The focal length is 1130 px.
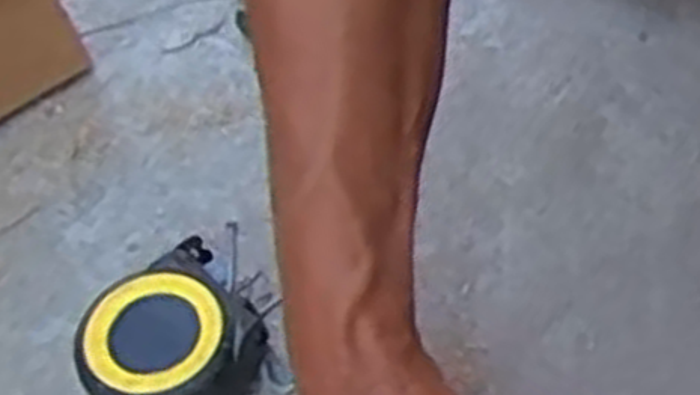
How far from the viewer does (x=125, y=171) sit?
1.927 ft

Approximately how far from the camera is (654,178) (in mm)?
547

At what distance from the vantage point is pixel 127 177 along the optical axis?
0.59 m

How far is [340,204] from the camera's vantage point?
13.99 inches

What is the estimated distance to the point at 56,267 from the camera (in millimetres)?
565

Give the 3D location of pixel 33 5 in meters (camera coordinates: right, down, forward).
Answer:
(-0.146, -0.089, 0.581)

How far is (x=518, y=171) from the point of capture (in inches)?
22.01

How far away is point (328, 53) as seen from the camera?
0.35 meters

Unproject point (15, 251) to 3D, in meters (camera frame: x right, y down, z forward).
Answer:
(-0.155, 0.027, 0.572)

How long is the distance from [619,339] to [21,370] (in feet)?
0.89

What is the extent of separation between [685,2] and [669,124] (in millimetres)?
80

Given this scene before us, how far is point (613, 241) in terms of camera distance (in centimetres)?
53.0

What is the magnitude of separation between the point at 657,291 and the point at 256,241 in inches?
7.58

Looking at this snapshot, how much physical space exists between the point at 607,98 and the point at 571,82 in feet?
0.07

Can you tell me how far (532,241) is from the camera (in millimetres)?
539

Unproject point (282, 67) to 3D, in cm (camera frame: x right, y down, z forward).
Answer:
(-2.0, -4.0, 36.4)

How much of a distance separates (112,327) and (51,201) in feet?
0.36

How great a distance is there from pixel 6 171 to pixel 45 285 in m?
0.07
